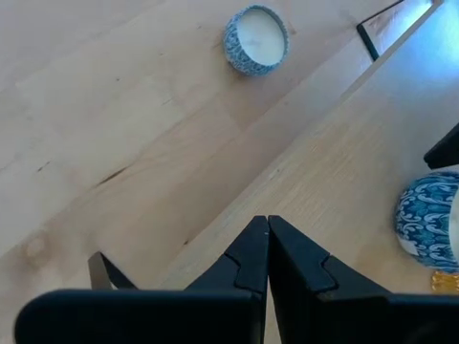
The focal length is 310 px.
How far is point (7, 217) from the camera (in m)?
0.23
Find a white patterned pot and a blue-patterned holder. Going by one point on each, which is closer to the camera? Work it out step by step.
White patterned pot: pixel (255, 65), depth ≈ 29.0 cm
Blue-patterned holder: pixel (426, 201), depth ≈ 18.0 cm
Comparison: 18.0 < 29.0
Closer to the camera: blue-patterned holder
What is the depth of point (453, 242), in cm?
17.8
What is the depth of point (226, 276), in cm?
6.3
